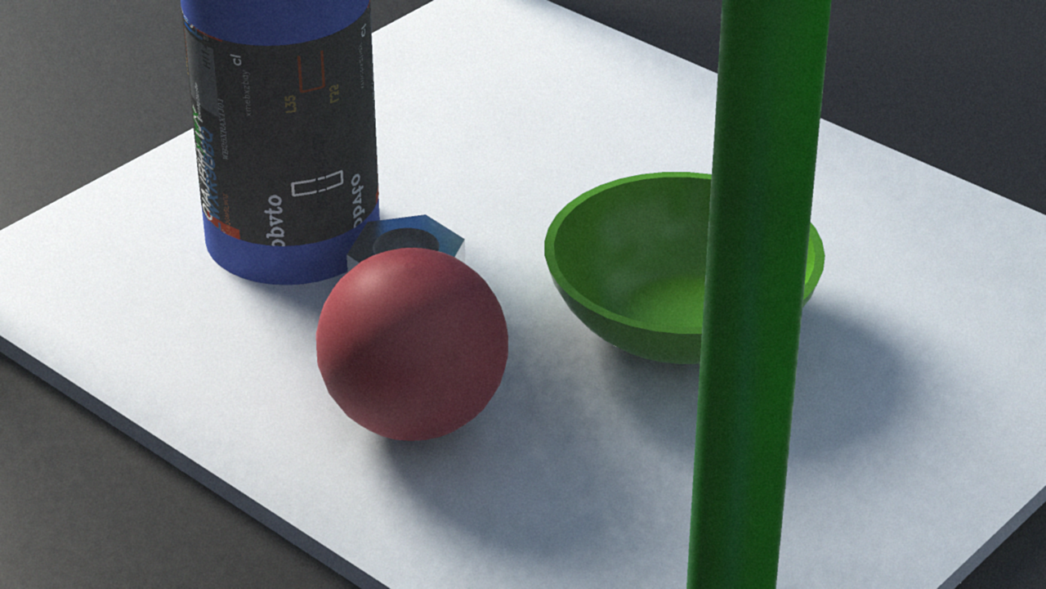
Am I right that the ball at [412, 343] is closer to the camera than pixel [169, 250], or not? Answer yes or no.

Yes

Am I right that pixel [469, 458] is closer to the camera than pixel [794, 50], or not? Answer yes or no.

No

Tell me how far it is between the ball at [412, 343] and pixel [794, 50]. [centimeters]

22.6cm

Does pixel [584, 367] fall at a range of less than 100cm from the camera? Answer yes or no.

Yes

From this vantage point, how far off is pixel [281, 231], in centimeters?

68.9cm

